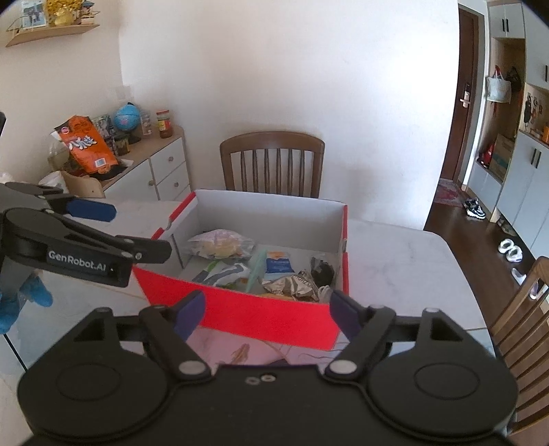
Operator: Which one is closer to the lens, the wooden chair at pixel (272, 141) or the spot at (448, 312), in this image?
Robot: The spot at (448, 312)
Operator: what depth is the crumpled foil wrapper at pixel (292, 284) at
Robot: About 34.6 centimetres
Operator: What depth would a depth sensor at the camera report for the blue carton at pixel (278, 264)?
Robot: About 40.5 centimetres
Operator: How far away from the viewer does the red cardboard box at pixel (270, 319) sit?
Robot: About 28.8 centimetres
Operator: Tell me: the white sideboard at pixel (150, 171) or the pink sheet at pixel (240, 347), which is nearer the camera?
Robot: The pink sheet
Operator: Give me the depth of the spot at (186, 167).
Robot: About 124.6 centimetres
Operator: Distance of the spot at (466, 125) from the lens?
Robot: About 201.4 centimetres
Operator: Are the camera and the spot at (264, 288) separated by more than 70 centimetres? True or false?
Robot: False
